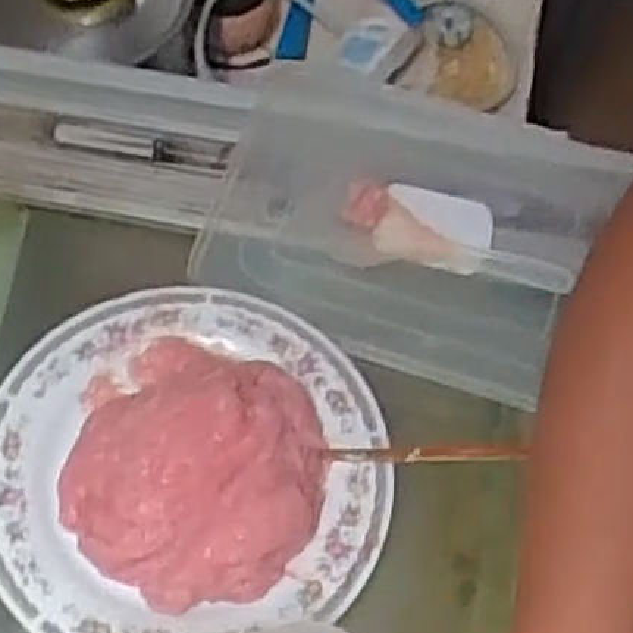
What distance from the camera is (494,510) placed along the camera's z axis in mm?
664

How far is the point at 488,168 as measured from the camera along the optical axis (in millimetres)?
747

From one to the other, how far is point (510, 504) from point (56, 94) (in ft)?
1.458

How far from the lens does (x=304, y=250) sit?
702 millimetres

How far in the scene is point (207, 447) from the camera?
56.9cm

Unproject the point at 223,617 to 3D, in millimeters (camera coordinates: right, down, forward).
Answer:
(-55, 178, 580)

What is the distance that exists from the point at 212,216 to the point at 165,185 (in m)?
0.045

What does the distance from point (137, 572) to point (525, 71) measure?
65.6 cm

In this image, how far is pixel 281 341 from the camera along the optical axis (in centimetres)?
65.7

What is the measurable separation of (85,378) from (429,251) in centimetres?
24.4

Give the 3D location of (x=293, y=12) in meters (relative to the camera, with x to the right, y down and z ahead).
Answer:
(-0.022, -0.281, 0.991)

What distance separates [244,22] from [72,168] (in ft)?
0.941

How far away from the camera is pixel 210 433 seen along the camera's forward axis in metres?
0.570

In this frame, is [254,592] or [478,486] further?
[478,486]

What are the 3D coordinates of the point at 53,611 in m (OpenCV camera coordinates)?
(-0.153, 0.171, 0.569)

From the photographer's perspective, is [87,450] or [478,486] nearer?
[87,450]

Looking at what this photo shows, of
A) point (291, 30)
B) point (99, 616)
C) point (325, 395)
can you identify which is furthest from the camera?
point (291, 30)

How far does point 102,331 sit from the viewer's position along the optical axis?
65.2 centimetres

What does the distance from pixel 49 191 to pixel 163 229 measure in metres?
0.083

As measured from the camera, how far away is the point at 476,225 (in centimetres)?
72.2

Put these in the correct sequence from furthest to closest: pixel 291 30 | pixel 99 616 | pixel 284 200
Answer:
pixel 291 30 → pixel 284 200 → pixel 99 616

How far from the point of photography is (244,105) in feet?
2.480

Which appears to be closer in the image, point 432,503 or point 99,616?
point 99,616
